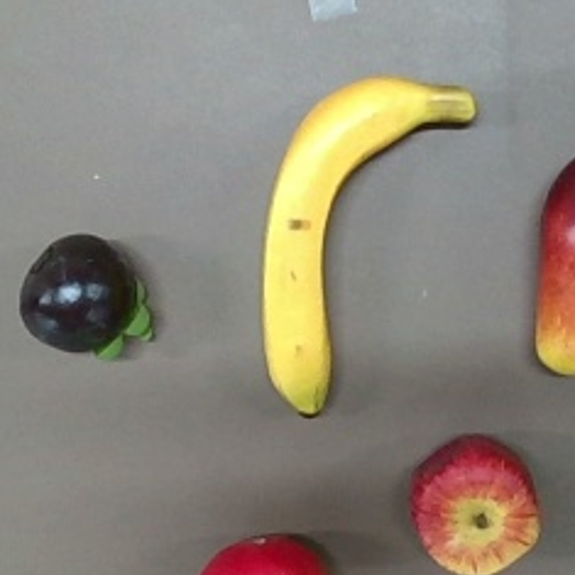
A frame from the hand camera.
Q: please estimate depth for the apple @ (478, 505)
I need it in inches.
A: 18.7 in
Q: I'm curious how wide the apple @ (478, 505) is. I need it in inches.
A: 2.5 in
